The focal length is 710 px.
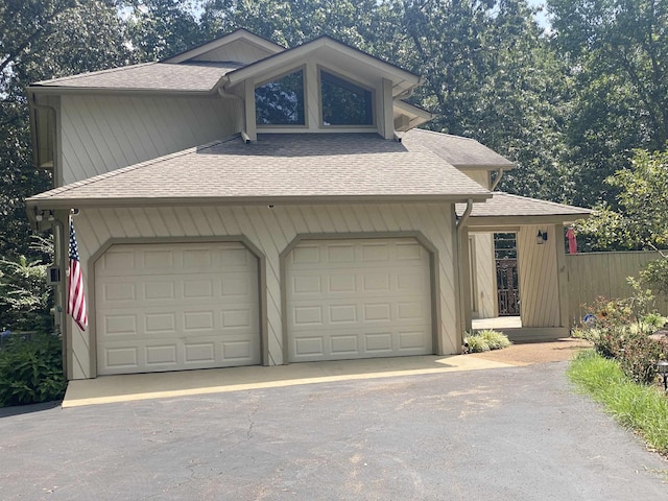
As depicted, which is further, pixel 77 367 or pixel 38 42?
pixel 38 42

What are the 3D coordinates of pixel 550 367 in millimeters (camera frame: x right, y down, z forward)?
(3377, 1831, 11094)

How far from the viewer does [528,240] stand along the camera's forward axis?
55.6 feet

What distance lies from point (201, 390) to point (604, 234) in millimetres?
8878

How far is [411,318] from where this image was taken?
43.9ft

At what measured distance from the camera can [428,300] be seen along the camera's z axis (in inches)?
530

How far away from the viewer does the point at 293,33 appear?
36375 millimetres

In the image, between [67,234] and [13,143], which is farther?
[13,143]

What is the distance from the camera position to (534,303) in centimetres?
1669

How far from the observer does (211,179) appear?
12383mm

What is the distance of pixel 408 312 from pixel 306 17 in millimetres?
28382

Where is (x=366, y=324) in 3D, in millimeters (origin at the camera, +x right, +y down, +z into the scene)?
(609, 1362, 13172)

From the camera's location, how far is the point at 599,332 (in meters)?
11.2

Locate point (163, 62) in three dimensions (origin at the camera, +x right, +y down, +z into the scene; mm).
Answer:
(-4363, -4816, 18188)

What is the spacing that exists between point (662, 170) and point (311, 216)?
6695mm

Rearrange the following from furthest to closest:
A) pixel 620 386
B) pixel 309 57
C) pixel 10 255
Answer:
1. pixel 10 255
2. pixel 309 57
3. pixel 620 386

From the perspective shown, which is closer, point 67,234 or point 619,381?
point 619,381

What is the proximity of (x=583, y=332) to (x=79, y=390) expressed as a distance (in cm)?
839

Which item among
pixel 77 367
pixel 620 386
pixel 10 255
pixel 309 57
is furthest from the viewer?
pixel 10 255

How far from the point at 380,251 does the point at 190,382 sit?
14.1 feet

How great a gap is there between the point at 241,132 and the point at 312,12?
2612 centimetres

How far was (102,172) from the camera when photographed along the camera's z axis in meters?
14.9

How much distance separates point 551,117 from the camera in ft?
108
